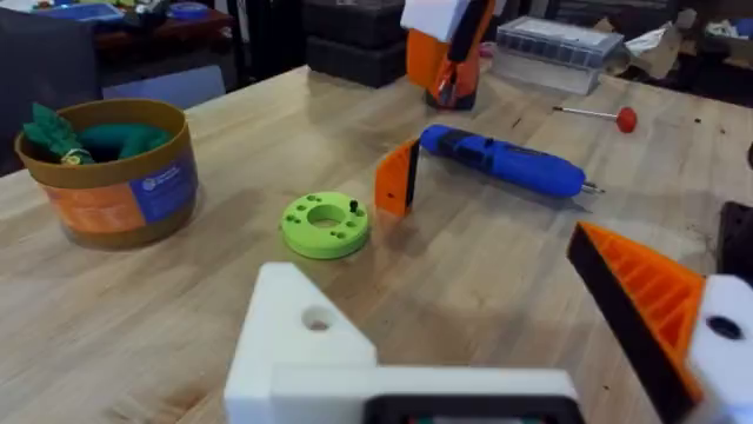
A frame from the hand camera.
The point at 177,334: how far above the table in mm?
about 0 mm
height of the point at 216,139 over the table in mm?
about 0 mm
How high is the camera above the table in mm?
about 286 mm
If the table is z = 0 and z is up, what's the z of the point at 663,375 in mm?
about 188 mm
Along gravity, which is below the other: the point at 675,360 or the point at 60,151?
the point at 60,151
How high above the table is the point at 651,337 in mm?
about 192 mm
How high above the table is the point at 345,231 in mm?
about 21 mm
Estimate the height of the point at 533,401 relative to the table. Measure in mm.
about 206 mm
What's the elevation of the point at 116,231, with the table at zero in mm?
about 27 mm
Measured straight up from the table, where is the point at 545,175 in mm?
about 32 mm
